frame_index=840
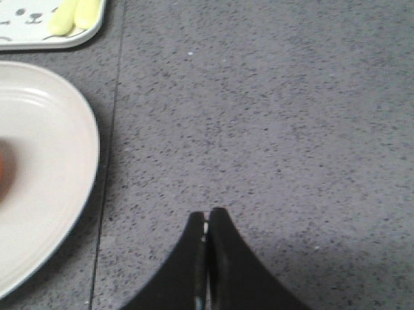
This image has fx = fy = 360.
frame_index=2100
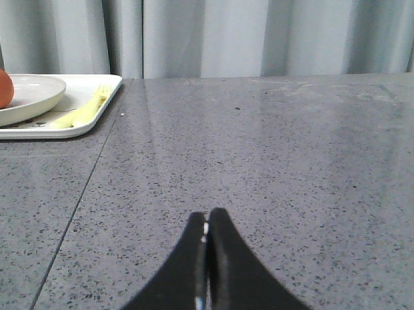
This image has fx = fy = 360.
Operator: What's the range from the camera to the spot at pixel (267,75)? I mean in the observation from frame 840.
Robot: 31.2 cm
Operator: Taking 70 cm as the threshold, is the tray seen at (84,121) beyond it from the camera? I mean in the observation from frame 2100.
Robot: no
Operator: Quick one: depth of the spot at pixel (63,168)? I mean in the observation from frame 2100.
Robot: 36.0 cm
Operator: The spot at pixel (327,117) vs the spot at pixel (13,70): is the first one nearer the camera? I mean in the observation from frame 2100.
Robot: yes
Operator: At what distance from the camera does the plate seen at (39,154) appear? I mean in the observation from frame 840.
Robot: 27.7 cm
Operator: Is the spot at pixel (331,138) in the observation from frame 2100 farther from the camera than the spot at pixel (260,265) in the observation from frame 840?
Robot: yes
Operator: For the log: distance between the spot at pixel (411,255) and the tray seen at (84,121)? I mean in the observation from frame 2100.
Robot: 36.5 cm
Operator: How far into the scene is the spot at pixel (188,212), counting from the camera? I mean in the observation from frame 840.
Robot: 25.0 cm
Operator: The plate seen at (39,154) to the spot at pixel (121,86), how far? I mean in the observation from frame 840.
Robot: 8.6 cm
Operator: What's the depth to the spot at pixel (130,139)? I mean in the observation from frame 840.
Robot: 28.3 cm
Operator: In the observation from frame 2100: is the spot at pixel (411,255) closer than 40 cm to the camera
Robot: yes
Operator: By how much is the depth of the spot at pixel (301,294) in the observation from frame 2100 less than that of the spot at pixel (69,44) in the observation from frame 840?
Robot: 10.9 cm
